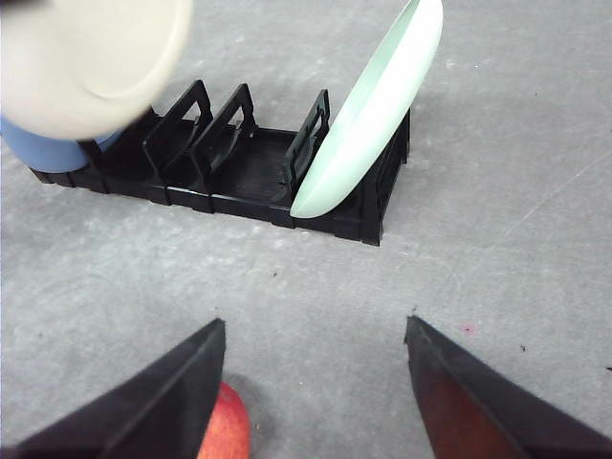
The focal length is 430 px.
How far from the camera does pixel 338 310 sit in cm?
33.4

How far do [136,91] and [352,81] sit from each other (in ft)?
0.989

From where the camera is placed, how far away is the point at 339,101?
0.508 metres

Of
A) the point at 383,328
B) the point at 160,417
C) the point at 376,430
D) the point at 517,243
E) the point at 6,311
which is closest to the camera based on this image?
the point at 160,417

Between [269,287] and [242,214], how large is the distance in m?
0.087

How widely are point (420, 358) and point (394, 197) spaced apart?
0.299m

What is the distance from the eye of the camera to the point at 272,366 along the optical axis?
314 millimetres

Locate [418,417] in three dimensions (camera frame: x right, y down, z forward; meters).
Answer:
(0.066, 0.121, 0.278)

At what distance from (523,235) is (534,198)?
0.043m

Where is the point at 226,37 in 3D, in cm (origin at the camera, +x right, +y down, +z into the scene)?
(-13.2, -28.5, 65.0)

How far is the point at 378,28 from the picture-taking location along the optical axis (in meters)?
0.601

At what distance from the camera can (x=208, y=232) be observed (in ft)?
1.333

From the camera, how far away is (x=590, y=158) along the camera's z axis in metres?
0.392

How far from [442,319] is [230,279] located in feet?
0.571

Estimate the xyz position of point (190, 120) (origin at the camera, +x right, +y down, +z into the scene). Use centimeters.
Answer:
(-14.1, -12.3, 49.5)

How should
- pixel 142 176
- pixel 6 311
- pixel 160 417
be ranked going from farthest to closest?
pixel 142 176 → pixel 6 311 → pixel 160 417

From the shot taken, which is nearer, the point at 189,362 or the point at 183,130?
the point at 189,362

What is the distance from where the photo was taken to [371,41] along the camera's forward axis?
1.907 feet

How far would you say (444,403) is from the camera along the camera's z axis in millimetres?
96

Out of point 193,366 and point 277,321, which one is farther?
point 277,321

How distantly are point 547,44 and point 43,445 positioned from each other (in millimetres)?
601

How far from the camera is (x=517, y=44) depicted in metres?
0.521
